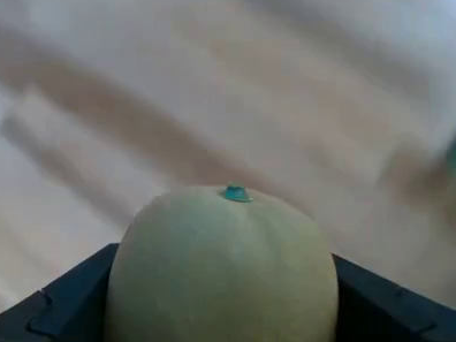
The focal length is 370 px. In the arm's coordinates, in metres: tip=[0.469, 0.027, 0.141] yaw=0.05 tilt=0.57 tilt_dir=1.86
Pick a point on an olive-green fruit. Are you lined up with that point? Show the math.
Olive-green fruit: pixel (222, 294)
Spot straight below the gripper: (214, 255)
Offset right in the image: about 0.004 m
Offset up in the image: about -0.009 m
Image right, in the arm's axes = (cos(yaw), sin(yaw)) = (cos(0.05), sin(0.05)) = (0.999, 0.050)
Image up, in the arm's axes = (-sin(yaw), cos(yaw)) = (-0.050, 0.999)
Move = offset right * image right + offset up * image up = 0.004 * (0.999, 0.050) + (-0.009) * (-0.050, 0.999) = (0.004, -0.009) m
New position = tip + move = (0.469, 0.027) + (0.004, -0.009) = (0.473, 0.018) m
Length of the move = sqrt(0.004^2 + (-0.009)^2) = 0.010 m
Lined up (within 0.02 m)? 0.010 < 0.02, so yes
